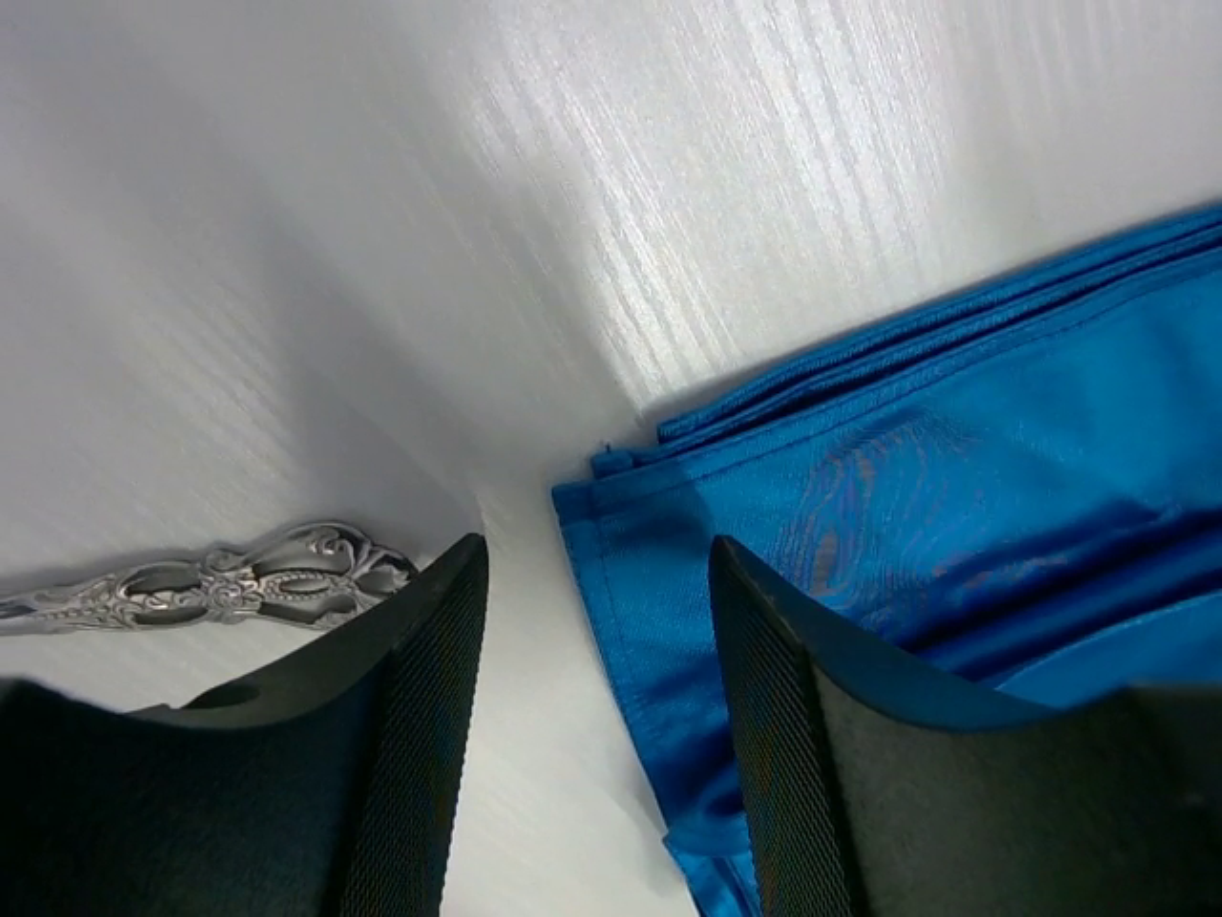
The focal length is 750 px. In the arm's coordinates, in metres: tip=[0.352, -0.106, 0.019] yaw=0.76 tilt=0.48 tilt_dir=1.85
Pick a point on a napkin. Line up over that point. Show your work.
Napkin: at (917, 535)
Going straight down, the gripper lands at: (588, 536)
Error right in the picture ~ 0.080 m
Error up in the picture ~ -0.013 m
Picture right, in the arm's axes = (cos(yaw), sin(yaw)) = (cos(0.76), sin(0.76)) = (0.725, 0.689)
Picture up, in the arm's axes = (-sin(yaw), cos(yaw)) = (-0.689, 0.725)
Move = error right * picture right + error up * picture up = 0.080 * (0.725, 0.689) + (-0.013) * (-0.689, 0.725) = (0.067, 0.046) m
New position = tip + move = (0.352, -0.106) + (0.067, 0.046) = (0.419, -0.060) m
Length of the move = sqrt(0.067**2 + 0.046**2) = 0.081 m
Lined up before moving (within 0.02 m)? 0.081 >= 0.02, so no
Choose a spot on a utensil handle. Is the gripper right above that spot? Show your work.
Utensil handle: at (210, 583)
Going straight down, the gripper lands at: (588, 536)
Error right in the picture ~ -0.071 m
Error up in the picture ~ 0.002 m
Picture right, in the arm's axes = (cos(yaw), sin(yaw)) = (cos(0.76), sin(0.76)) = (0.725, 0.689)
Picture up, in the arm's axes = (-sin(yaw), cos(yaw)) = (-0.689, 0.725)
Move = error right * picture right + error up * picture up = -0.071 * (0.725, 0.689) + 0.002 * (-0.689, 0.725) = (-0.053, -0.047) m
New position = tip + move = (0.352, -0.106) + (-0.053, -0.047) = (0.299, -0.153) m
Length of the move = sqrt((-0.053)**2 + (-0.047)**2) = 0.071 m
Lined up (within 0.02 m)? 0.071 >= 0.02, so no
